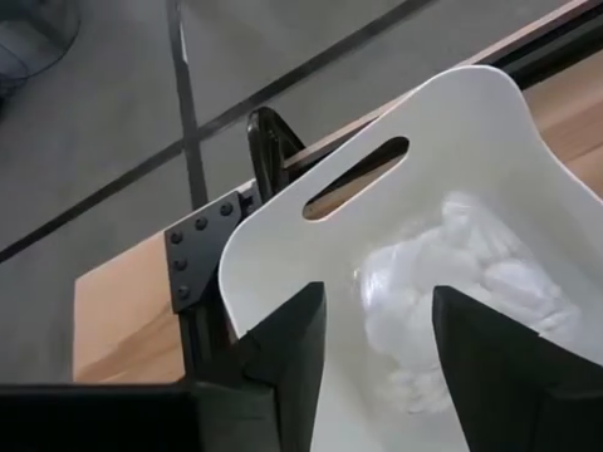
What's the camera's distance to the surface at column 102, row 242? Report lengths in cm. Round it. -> 177 cm
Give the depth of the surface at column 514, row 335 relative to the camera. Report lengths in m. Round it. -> 0.07 m
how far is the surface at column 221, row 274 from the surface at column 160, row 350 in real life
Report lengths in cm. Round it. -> 14 cm
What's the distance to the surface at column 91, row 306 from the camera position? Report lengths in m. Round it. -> 0.32 m
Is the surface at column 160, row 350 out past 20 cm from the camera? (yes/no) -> yes
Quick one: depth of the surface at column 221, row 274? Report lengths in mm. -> 170 mm
